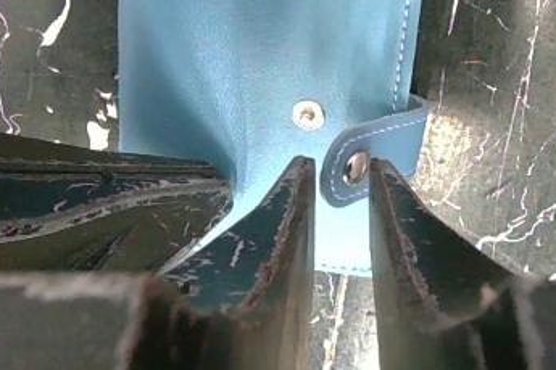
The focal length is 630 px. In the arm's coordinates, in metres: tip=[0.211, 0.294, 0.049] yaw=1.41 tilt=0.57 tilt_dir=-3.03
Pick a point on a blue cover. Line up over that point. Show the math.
Blue cover: pixel (257, 13)
Where the gripper would land: (345, 174)
Offset right in the image ~ -0.026 m
Offset up in the image ~ 0.035 m
Image right, in the arm's axes = (cos(yaw), sin(yaw)) = (cos(1.41), sin(1.41)) = (0.160, 0.987)
Image up, in the arm's axes = (-sin(yaw), cos(yaw)) = (-0.987, 0.160)
Move = offset right * image right + offset up * image up = -0.026 * (0.160, 0.987) + 0.035 * (-0.987, 0.160) = (-0.039, -0.020) m
Goal = tip + move = (0.211, 0.294) + (-0.039, -0.020) = (0.172, 0.274) m
Length of the move = sqrt((-0.039)**2 + (-0.020)**2) = 0.044 m
Lined up before the move (within 0.02 m)? 0.044 >= 0.02, so no
